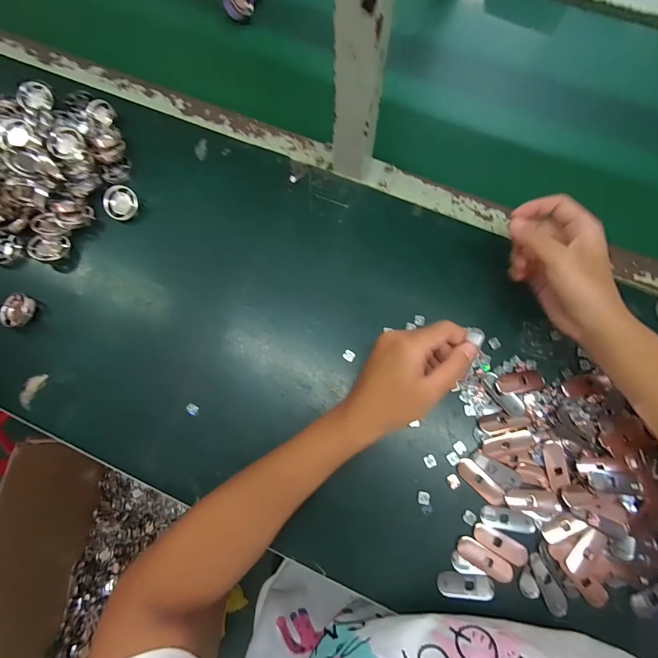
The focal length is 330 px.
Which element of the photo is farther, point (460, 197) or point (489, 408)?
point (460, 197)

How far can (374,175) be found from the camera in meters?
0.41

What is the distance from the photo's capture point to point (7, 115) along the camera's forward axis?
0.42 m

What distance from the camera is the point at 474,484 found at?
320 mm

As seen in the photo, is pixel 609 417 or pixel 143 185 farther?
pixel 143 185

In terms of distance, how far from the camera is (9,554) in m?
0.69

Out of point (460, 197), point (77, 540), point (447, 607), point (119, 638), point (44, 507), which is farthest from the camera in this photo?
point (77, 540)

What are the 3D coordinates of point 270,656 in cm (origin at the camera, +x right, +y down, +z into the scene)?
(-5.1, 28.2, 28.7)

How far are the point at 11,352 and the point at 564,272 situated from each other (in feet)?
1.80

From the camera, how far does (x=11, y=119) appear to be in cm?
41.1

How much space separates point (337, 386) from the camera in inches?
13.66

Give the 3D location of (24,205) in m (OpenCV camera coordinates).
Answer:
(-0.369, -0.150, 0.404)

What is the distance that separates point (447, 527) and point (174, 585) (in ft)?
0.77

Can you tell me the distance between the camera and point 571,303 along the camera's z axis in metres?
0.28

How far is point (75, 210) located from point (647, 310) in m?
0.66

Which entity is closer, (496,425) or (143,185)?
(496,425)

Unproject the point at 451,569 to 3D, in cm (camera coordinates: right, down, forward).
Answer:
(11.1, 21.8, 30.3)

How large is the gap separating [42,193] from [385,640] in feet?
1.80

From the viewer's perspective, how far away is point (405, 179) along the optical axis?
414mm

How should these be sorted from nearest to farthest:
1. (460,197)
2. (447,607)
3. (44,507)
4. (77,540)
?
(447,607) → (460,197) → (44,507) → (77,540)

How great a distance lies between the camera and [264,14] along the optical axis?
1.633ft

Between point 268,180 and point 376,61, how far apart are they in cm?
18.1

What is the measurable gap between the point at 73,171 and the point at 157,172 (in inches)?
3.78
